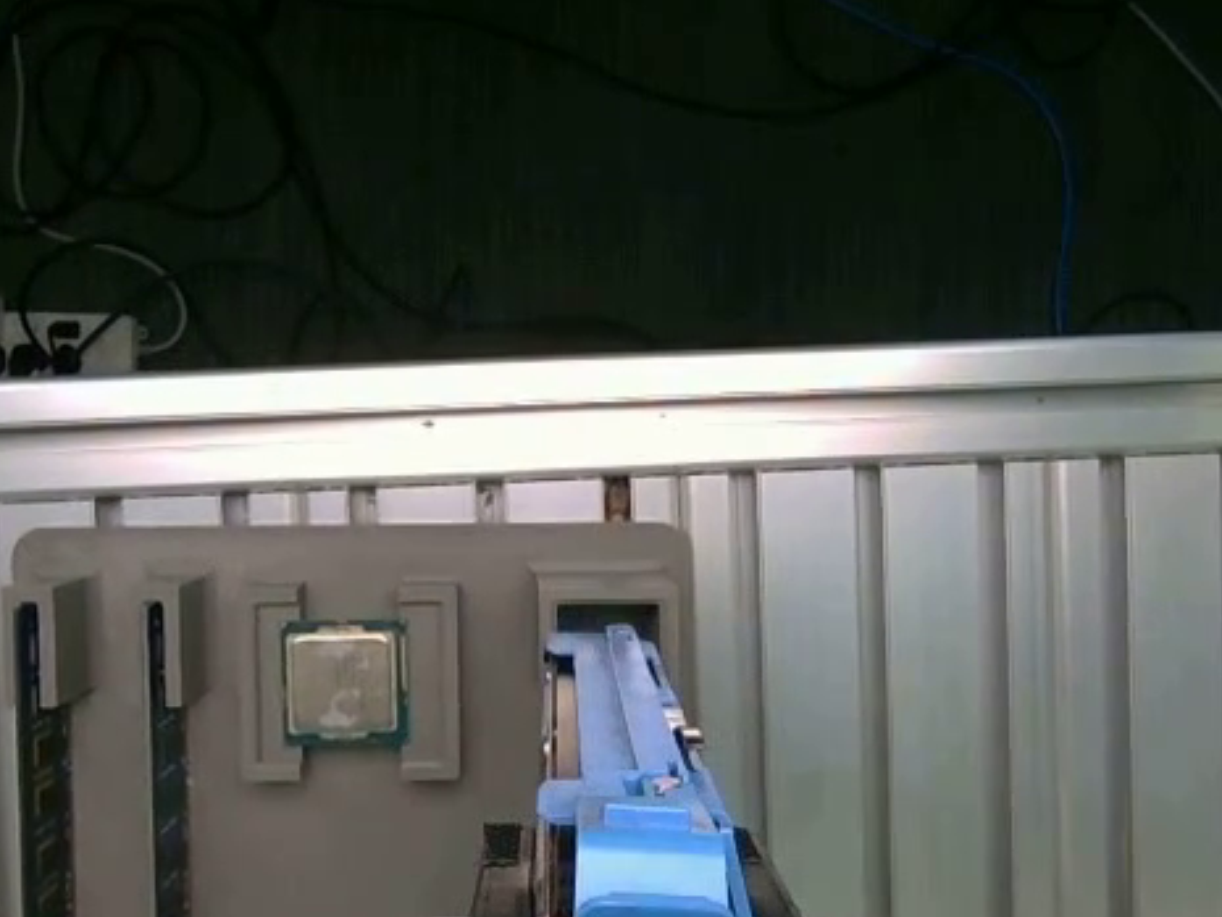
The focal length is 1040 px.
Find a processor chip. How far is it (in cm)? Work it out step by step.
Pixel: (342, 671)
Edges: (285, 683), (403, 683)
Size in pixels = 403 - 285 = 118 px
Real size ≈ 3.5 cm
Depth = focal length * real size / size in pixels = 1040 * 3.5 / 118 = 30.8 cm
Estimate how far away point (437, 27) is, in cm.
114.9
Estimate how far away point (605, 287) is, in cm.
116.1
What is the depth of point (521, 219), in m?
1.16
